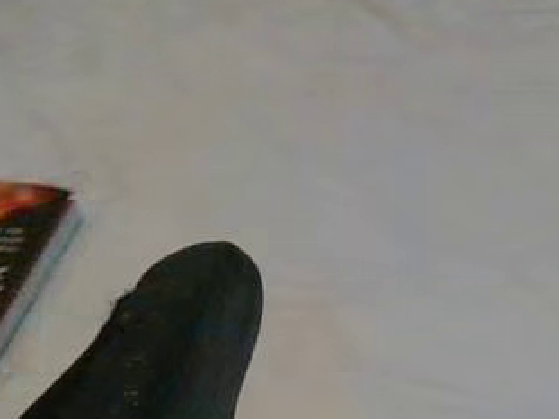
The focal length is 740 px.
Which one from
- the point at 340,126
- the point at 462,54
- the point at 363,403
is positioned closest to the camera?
the point at 363,403

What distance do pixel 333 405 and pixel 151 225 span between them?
16.4 cm

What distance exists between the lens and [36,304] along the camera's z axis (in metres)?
0.396

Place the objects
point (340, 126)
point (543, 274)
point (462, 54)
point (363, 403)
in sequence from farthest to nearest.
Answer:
point (462, 54) → point (340, 126) → point (543, 274) → point (363, 403)

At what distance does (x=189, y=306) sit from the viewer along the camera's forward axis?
8.3cm

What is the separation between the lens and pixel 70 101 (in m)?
0.551

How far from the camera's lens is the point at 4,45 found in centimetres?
62.1

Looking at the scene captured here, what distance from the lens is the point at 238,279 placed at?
0.098m

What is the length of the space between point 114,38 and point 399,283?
358 millimetres

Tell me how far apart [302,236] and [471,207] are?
0.107 metres

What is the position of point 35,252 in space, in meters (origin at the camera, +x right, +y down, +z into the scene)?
(-0.126, 0.023, 0.405)

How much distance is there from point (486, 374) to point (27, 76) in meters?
0.412

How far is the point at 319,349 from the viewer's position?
0.362 meters

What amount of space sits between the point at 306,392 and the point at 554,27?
0.452 metres

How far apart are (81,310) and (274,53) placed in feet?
0.971

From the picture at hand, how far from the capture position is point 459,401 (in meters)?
0.333

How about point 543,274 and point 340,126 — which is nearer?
point 543,274

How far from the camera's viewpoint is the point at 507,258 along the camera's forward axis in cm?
40.6

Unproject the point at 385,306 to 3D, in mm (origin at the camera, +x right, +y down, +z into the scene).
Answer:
(56, 51, 381)

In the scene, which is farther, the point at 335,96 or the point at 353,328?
the point at 335,96

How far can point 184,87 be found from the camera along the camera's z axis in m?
0.566

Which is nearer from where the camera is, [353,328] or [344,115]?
[353,328]

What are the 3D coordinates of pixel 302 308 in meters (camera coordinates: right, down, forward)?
(0.013, 0.052, 0.383)
